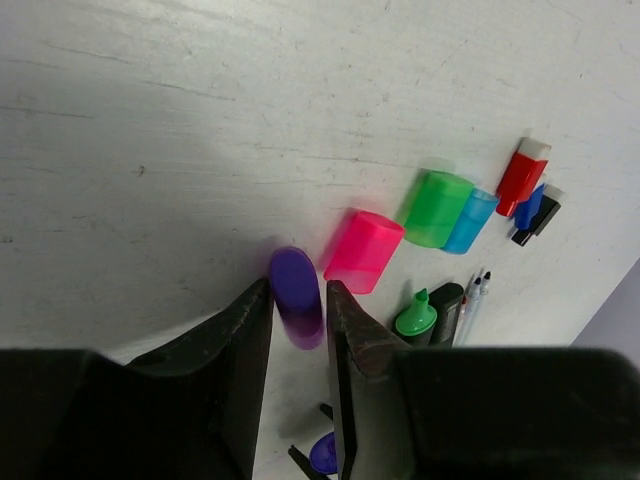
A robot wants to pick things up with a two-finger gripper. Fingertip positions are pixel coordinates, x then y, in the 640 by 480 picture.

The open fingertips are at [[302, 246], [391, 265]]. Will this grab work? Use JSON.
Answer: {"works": true}

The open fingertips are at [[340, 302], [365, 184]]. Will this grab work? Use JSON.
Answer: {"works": true}

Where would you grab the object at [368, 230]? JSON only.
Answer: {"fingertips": [[333, 316], [391, 161]]}

